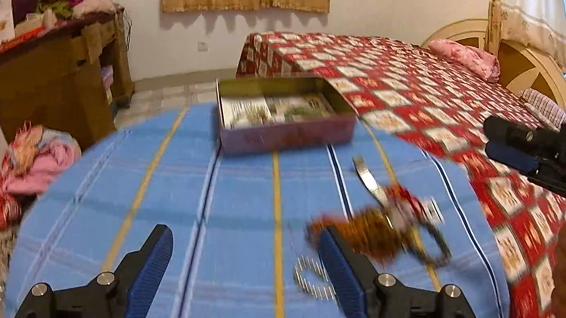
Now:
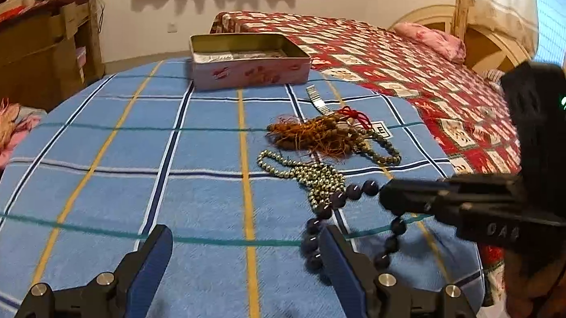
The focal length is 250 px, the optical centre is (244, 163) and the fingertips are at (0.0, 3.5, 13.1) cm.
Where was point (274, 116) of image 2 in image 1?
[316, 207]
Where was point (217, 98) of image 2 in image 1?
[249, 170]
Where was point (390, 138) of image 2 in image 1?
[442, 225]
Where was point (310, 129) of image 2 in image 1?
[357, 231]
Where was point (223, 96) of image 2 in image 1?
[256, 165]
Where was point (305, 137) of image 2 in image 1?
[351, 239]
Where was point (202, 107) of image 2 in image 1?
[231, 186]
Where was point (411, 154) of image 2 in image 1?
[461, 246]
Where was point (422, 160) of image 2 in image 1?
[471, 250]
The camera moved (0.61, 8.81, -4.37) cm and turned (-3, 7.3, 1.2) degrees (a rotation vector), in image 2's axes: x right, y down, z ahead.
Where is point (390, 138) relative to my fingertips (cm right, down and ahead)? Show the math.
Match in image 1: (442, 225)
Lens distortion: too large to triangulate
Depth ≈ 29.7 cm
Right of the camera ≈ 19.8 cm
Down from the camera ≈ -3.4 cm
From the fingertips = (right, down, depth) - fingertips = (19.8, -3.4, 29.7) - (0.0, 3.5, 13.1) = (19.8, -6.9, 16.6) cm
Between the fingers? no
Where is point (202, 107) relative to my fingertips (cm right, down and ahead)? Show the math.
Match in image 1: (231, 186)
Lens distortion: small
Corrected for the turn = (231, 186) rotated by (3, -7.3, -1.2) degrees = (199, 174)
Shift in y = 174 - 107 = 67 px
Pixels from centre = 174 - 163 = 11 px
Depth = (focal length × move down - pixels from centre × move ahead) / shift = (250 × 8.81 - 11 × (-4.37)) / 67 = (2202.5 - (-48.07)) / 67 = 2250.57 / 67 = 33.6 cm
Right of the camera ≈ -5.9 cm
Down from the camera ≈ -7.8 cm
From the fingertips = (right, down, depth) - fingertips = (-5.9, -7.8, 33.6) - (0.0, 3.5, 13.1) = (-5.9, -11.3, 20.5) cm
Between the fingers? no
